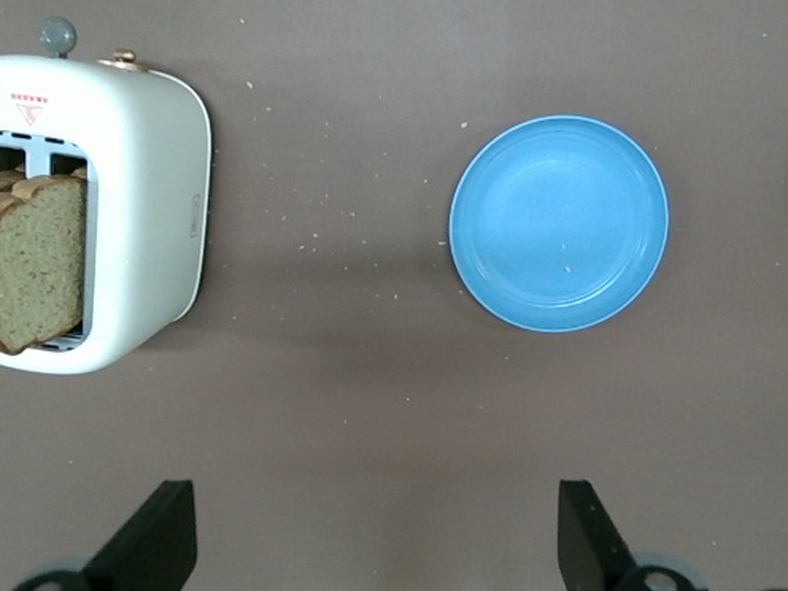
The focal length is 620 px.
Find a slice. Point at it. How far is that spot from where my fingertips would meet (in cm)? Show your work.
Where the fingertips would meet: pixel (379, 492), depth ≈ 16.4 cm
Slice: pixel (23, 245), depth ≈ 37.8 cm
Forward = object depth − fingertip depth = 37.8 − 16.4 = 21.4 cm
Right of the fingertips ≈ -23.5 cm
Down from the fingertips ≈ -7.1 cm
Straight-line distance = √(forward² + right² + down²) = √(21.4² + (-23.5)² + (-7.1)²) = 32.6 cm
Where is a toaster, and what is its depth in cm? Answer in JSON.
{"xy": [118, 118], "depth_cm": 40.6}
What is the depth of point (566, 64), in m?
0.551
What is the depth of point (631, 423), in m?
0.626
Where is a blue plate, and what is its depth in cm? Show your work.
Pixel: (560, 204)
Edge pixels: (450, 224), (668, 224)
Size in pixels = 668 − 450 = 218 px
True size ≈ 19.9 cm
Depth = focal length × true size ÷ size in pixels = 620 × 19.9 ÷ 218 = 56.6 cm
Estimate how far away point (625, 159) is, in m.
0.554
